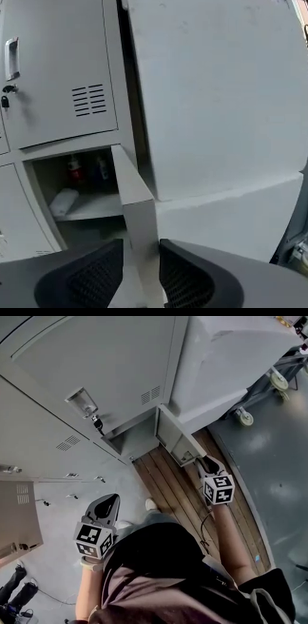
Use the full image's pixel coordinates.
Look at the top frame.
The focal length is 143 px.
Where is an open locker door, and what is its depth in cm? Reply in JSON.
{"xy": [129, 199], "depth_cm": 8.4}
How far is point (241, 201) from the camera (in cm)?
31.0
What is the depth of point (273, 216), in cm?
34.8
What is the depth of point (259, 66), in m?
0.23
